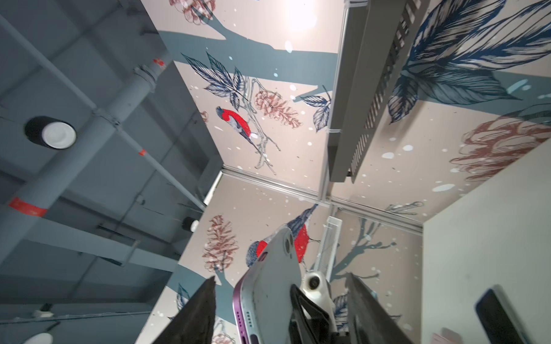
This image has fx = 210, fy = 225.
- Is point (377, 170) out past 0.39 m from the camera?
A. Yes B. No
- A
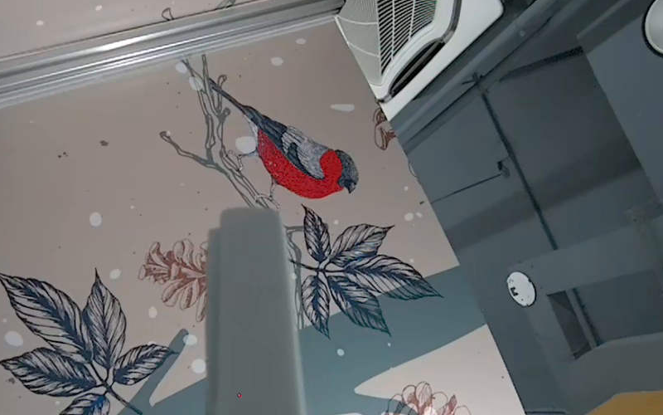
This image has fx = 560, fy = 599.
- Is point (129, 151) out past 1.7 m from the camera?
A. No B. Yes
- A
